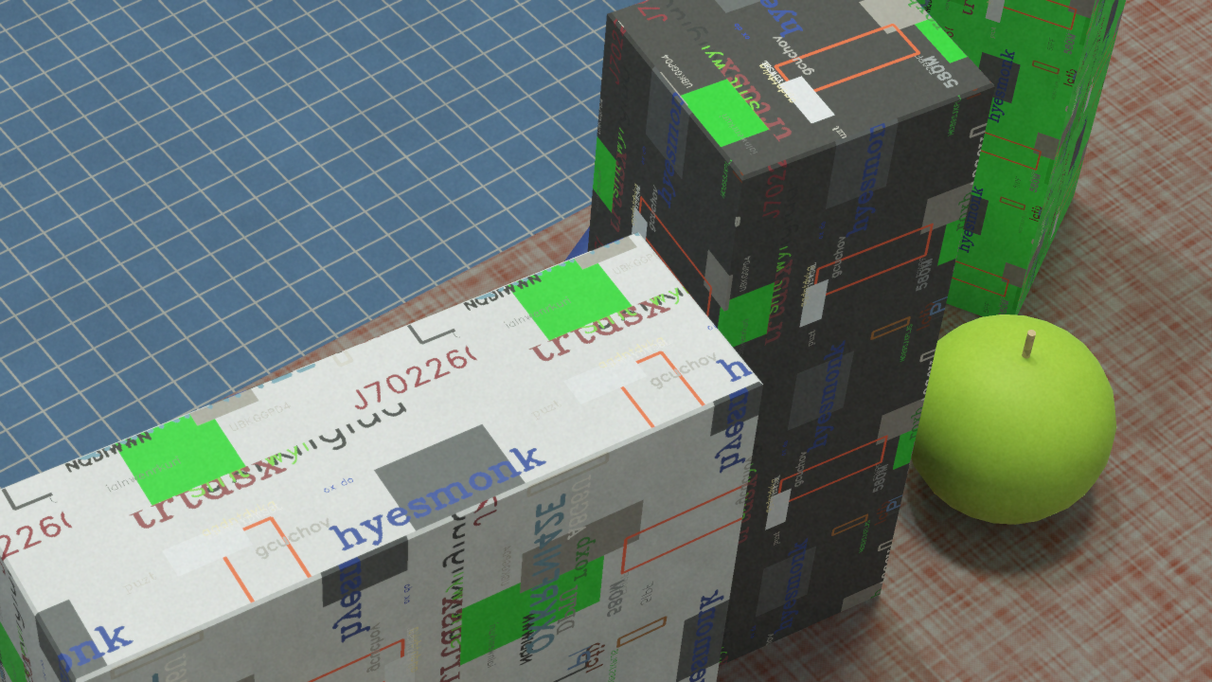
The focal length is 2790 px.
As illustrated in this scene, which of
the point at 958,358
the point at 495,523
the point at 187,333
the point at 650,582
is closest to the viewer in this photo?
the point at 495,523

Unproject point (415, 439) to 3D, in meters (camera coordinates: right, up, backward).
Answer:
(-0.042, -0.022, -0.614)

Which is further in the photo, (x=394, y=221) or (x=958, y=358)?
(x=394, y=221)

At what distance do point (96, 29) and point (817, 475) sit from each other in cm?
127.0

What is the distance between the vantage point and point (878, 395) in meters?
0.763

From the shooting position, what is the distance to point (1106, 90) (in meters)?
1.002

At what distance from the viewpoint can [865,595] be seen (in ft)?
2.763

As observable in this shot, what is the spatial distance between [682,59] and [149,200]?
3.944ft

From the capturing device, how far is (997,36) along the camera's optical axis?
839mm

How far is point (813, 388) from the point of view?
0.744 metres

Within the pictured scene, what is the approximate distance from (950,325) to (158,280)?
964 millimetres

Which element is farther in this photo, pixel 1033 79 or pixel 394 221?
pixel 394 221

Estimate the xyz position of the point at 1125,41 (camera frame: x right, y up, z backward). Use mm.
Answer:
(190, 109, -1020)

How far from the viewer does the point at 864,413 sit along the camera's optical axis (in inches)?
30.17

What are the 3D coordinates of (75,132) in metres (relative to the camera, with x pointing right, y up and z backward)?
(-0.358, 0.141, -1.882)

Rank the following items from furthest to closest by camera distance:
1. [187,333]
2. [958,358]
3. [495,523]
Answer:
[187,333] > [958,358] > [495,523]

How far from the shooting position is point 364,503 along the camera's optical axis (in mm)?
601

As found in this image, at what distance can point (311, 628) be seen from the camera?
600 mm

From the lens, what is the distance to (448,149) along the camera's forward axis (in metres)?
1.893

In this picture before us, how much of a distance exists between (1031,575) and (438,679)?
271 mm

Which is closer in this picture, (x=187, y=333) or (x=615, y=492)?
(x=615, y=492)

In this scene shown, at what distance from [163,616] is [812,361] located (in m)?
0.219

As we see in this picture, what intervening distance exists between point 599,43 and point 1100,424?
1169 mm
